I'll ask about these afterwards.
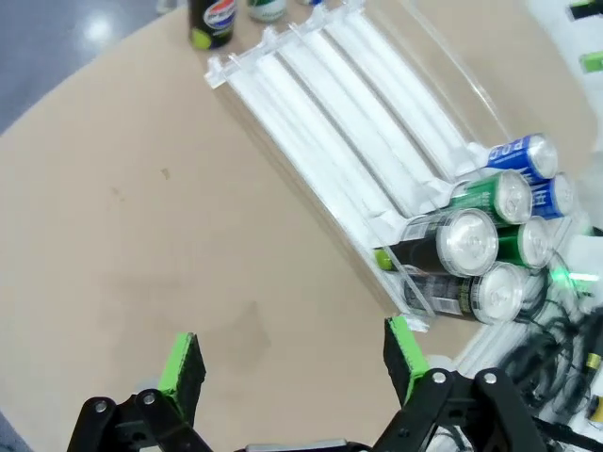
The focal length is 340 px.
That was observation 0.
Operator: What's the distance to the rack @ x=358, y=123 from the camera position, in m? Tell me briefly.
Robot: I'd say 0.386 metres.
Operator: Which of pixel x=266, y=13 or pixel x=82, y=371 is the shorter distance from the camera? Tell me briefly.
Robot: Pixel x=82, y=371 is nearer.
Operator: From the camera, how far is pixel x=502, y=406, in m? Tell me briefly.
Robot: The depth is 0.077 metres.
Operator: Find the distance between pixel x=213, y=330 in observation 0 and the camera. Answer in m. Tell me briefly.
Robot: It's about 0.337 metres away.
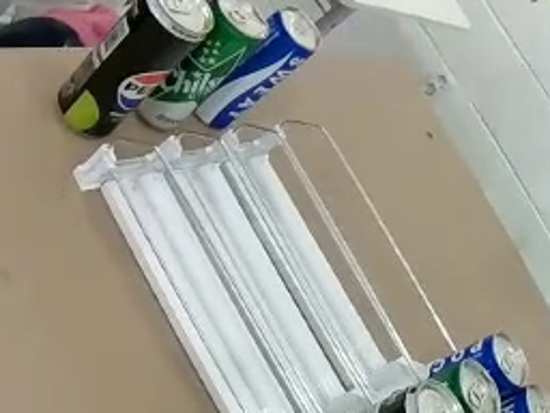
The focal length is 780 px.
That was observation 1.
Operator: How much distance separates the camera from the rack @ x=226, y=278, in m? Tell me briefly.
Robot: Around 0.635 metres.
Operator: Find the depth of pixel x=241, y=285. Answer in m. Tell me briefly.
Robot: 0.641 metres, roughly.
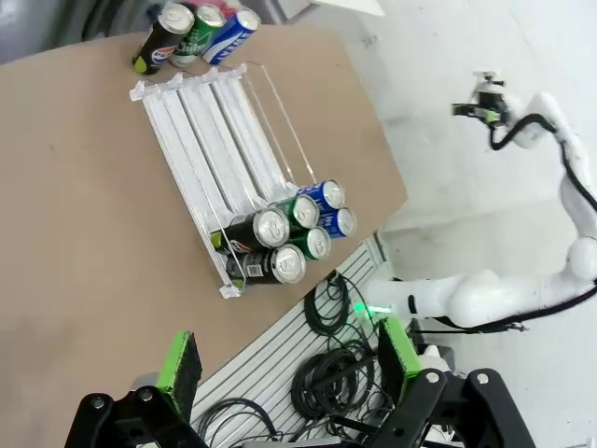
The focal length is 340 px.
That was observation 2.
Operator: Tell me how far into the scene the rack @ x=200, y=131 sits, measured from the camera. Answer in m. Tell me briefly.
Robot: I'd say 0.554 metres.
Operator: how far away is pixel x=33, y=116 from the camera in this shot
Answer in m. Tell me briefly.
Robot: About 0.366 metres from the camera.
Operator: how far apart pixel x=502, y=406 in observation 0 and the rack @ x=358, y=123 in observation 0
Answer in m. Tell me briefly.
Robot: My estimate is 0.356 metres.
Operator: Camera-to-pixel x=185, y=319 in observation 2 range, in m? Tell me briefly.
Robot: It's roughly 0.499 metres from the lens.
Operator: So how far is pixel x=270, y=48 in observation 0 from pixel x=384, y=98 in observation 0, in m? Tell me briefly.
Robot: approx 0.155 metres
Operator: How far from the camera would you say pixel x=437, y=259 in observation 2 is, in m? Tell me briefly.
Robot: It's about 2.087 metres away.
